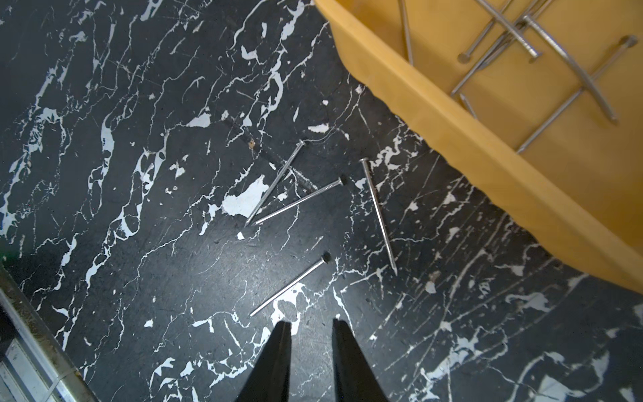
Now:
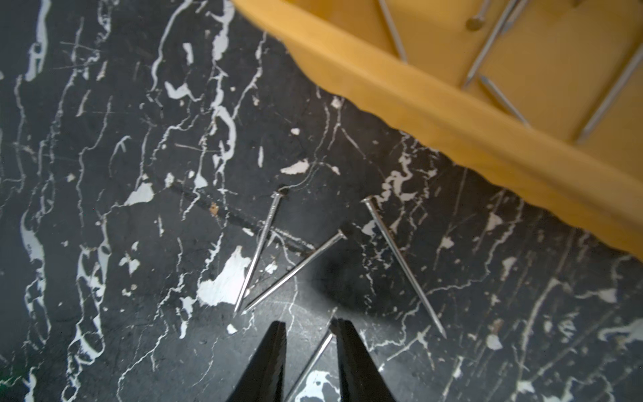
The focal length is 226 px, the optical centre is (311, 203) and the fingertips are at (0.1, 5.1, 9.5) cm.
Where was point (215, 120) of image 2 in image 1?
[270, 80]
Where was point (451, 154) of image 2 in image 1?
[431, 142]
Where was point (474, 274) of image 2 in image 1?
[427, 234]
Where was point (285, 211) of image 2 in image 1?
[303, 157]
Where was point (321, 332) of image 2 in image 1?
[307, 253]
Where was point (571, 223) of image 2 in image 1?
[502, 212]
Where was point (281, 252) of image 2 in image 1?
[293, 186]
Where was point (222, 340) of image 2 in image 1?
[231, 243]
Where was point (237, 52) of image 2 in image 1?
[298, 38]
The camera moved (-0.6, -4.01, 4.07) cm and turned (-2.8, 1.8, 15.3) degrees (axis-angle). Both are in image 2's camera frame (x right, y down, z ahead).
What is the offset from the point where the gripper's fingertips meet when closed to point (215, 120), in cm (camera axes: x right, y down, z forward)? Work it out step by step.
In image 1: (270, 80)
Lens distortion: small, but non-square pixels can throw off triangulation
Depth ≈ 12.8 cm
Right of the camera ≈ -5.5 cm
Down from the camera ≈ -4.4 cm
From the fingertips = (right, down, depth) − fingertips = (-5.5, -4.4, 12.8) − (0.1, 5.1, 9.5) = (-5.6, -9.5, 3.3) cm
Would closing now pinch that exact spot? no
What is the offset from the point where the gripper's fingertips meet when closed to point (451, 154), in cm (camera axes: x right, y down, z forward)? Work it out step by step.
In image 1: (431, 142)
Lens distortion: small
Without the rotation = (431, 142) rotated by (2.8, -1.8, -15.3) degrees = (402, 102)
Parallax in y = 102 − 154 = -52 px
Pixels from centre = 102 − 203 = -101 px
Depth = (focal length × move down − pixels from centre × move ahead) ÷ parallax = (226 × (-4.01) − (-101) × 4.07) ÷ (-52) = (-906.26 − (-411.07)) ÷ (-52) = -495.19 ÷ (-52) = 9.5 cm
Right of the camera ≈ 5.9 cm
Down from the camera ≈ -1.9 cm
From the fingertips = (right, down, depth) − fingertips = (5.9, -1.9, 9.5) − (0.1, 5.1, 9.5) = (5.8, -7.0, 0.0) cm
Would closing now pinch that exact spot? no
